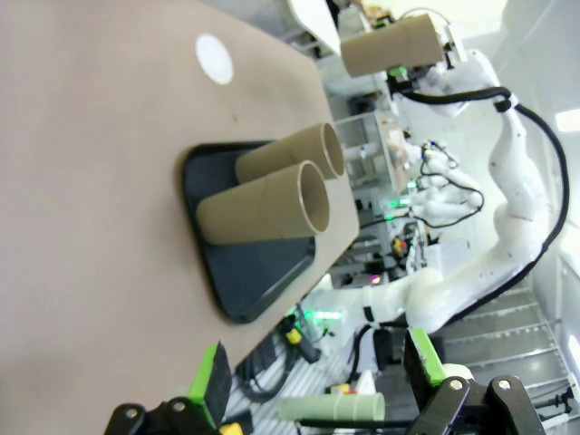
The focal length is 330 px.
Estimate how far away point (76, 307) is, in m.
0.255
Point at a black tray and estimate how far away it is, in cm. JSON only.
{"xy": [250, 274], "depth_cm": 50.6}
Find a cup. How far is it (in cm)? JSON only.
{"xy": [314, 144], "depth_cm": 44.0}
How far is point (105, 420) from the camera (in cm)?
24.6
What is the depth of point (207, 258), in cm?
41.4
